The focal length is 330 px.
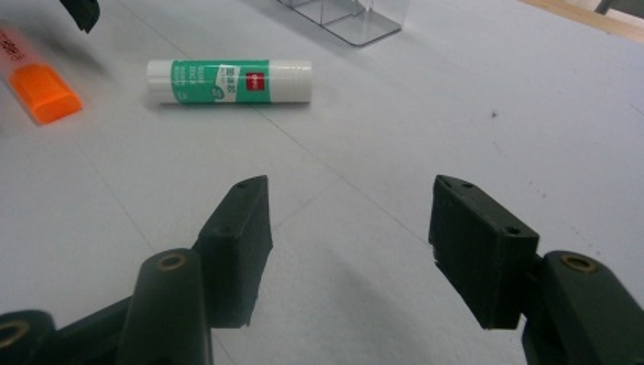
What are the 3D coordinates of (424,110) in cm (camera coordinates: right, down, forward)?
(6.7, -4.7, 21.6)

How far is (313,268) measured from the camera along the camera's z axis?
5.71 inches

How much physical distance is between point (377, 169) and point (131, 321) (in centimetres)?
14.7

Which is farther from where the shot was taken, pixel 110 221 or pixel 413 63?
pixel 413 63

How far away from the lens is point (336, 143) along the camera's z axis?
7.60 inches

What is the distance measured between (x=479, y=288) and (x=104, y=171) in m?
0.182

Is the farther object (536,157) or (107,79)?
(107,79)

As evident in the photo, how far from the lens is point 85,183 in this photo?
16.7 cm

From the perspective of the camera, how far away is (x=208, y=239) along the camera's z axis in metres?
0.069

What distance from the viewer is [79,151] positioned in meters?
0.181

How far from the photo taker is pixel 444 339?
0.129 m

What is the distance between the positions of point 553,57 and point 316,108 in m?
0.206

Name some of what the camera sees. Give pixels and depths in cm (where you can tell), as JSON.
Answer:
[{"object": "clear plastic organizer", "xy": [350, 19]}, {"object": "orange highlighter", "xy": [43, 92], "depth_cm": 18.9}]

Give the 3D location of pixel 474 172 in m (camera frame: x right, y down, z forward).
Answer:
(0.086, -0.005, 0.184)

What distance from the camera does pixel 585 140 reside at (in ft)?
0.673

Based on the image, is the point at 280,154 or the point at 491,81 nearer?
the point at 280,154

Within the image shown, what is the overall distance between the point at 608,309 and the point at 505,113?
0.629 feet

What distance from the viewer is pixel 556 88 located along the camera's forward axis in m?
0.238
